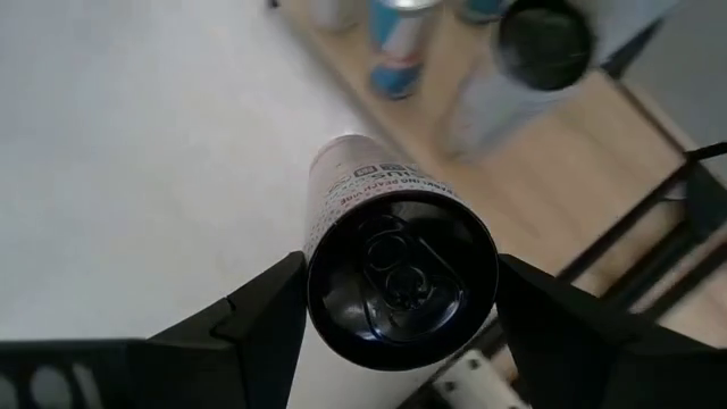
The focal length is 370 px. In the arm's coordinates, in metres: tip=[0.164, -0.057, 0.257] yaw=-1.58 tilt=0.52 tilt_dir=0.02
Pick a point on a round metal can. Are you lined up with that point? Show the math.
Round metal can: pixel (336, 17)
Going straight down, the gripper lands at: (402, 268)
Offset right in the picture ~ -0.041 m
Offset up in the picture ~ 0.220 m
Picture right, in the arm's axes = (cos(yaw), sin(yaw)) = (cos(-1.58), sin(-1.58)) = (-0.009, -1.000)
Picture up, in the arm's axes = (-sin(yaw), cos(yaw)) = (1.000, -0.009)
Move = offset right * picture right + offset up * picture up = -0.041 * (-0.009, -1.000) + 0.220 * (1.000, -0.009) = (0.220, 0.039) m
Target = tip + move = (0.164, -0.057) + (0.220, 0.039) = (0.384, -0.018) m
Length of the move = sqrt(0.220**2 + 0.039**2) = 0.223 m
Lined up (within 0.02 m)? 0.223 >= 0.02, so no
